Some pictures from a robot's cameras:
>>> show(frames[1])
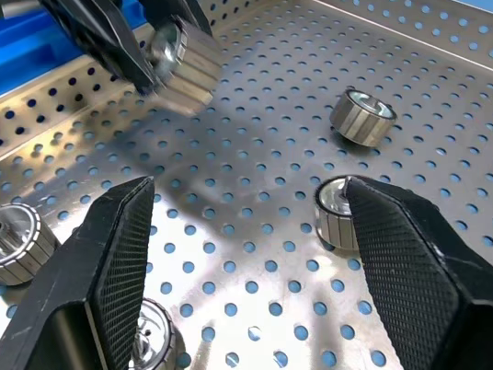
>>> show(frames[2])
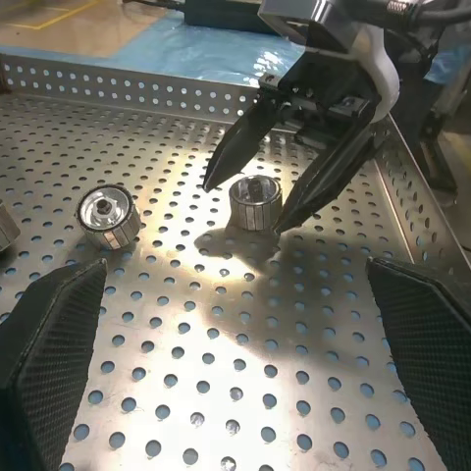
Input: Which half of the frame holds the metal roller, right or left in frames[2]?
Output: left
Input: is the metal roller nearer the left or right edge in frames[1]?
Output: right
